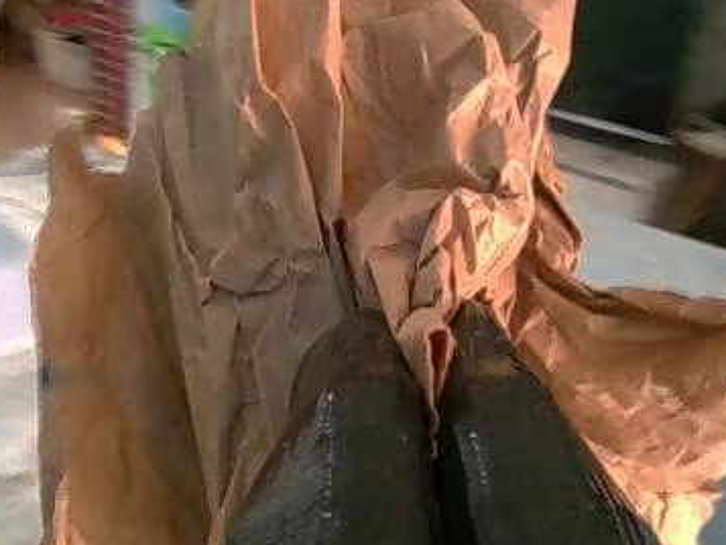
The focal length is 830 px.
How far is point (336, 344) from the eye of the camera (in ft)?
0.268

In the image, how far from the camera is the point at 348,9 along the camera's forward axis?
12.3 centimetres

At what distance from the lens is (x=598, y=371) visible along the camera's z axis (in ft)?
0.382

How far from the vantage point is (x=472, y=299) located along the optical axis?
0.100m

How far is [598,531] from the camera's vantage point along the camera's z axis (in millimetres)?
62

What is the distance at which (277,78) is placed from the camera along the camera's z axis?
118 millimetres

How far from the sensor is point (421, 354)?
0.267 ft

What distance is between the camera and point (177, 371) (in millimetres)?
122

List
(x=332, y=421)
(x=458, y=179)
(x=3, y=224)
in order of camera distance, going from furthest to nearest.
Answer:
(x=3, y=224) > (x=458, y=179) > (x=332, y=421)

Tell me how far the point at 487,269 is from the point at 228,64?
48 millimetres

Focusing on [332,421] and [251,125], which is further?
[251,125]

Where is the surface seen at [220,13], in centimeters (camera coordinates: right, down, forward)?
(-2.1, -3.8, 12.1)

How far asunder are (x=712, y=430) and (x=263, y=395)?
0.198 ft

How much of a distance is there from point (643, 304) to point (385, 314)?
0.145 ft

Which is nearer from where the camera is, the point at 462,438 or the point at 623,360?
the point at 462,438

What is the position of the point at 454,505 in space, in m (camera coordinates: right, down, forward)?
(0.007, 0.018, 0.065)

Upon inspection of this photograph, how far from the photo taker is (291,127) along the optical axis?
11.3 cm

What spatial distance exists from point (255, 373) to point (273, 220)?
0.021m

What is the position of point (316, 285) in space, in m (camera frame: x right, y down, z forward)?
(-0.006, 0.002, 0.108)

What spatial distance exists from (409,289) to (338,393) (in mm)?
29

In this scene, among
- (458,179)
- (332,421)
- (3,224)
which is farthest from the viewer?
(3,224)

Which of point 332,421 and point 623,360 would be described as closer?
point 332,421

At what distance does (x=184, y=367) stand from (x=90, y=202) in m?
0.034
